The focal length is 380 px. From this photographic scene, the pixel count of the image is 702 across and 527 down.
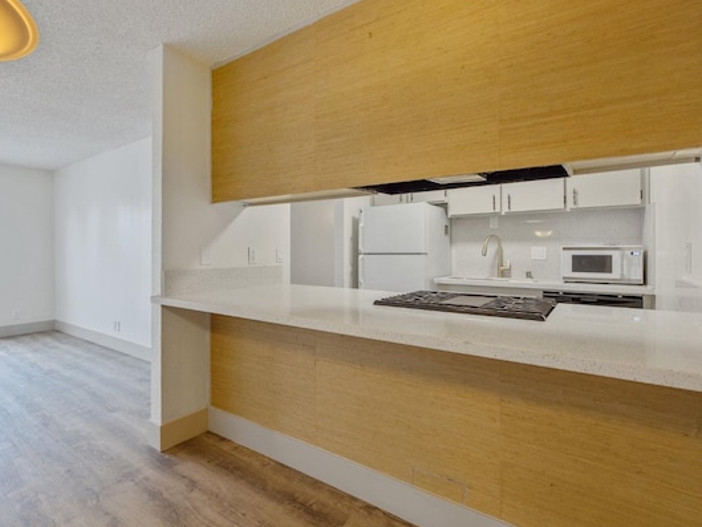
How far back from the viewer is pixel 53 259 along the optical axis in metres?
5.53

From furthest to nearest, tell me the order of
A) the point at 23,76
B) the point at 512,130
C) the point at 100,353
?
1. the point at 100,353
2. the point at 23,76
3. the point at 512,130

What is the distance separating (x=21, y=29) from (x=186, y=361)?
1831 mm

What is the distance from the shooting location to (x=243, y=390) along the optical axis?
7.68 feet

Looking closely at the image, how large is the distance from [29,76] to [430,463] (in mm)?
3455

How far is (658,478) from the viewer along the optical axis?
50.5 inches

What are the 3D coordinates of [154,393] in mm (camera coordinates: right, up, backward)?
(-1223, -807, -2264)

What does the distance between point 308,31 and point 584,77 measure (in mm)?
1358

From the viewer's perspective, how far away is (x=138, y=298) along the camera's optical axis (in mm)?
4110

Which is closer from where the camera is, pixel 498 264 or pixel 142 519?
pixel 142 519

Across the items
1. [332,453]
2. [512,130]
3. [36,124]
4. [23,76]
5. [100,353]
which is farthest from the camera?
[100,353]

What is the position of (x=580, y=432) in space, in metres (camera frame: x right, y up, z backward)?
(0.81, -0.60, -1.39)

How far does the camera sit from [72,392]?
10.4 feet

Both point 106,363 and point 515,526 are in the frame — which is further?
point 106,363

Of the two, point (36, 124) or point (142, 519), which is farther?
point (36, 124)

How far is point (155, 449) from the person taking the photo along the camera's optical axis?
2.24 meters

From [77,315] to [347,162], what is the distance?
17.0 feet

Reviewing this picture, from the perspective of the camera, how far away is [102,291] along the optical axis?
4.63 meters

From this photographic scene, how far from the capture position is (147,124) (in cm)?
355

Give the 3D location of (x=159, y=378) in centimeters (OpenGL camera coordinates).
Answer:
(-117, -70, -223)

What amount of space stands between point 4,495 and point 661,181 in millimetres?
4317

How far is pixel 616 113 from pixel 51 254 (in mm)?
6921

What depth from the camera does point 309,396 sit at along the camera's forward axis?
6.77ft
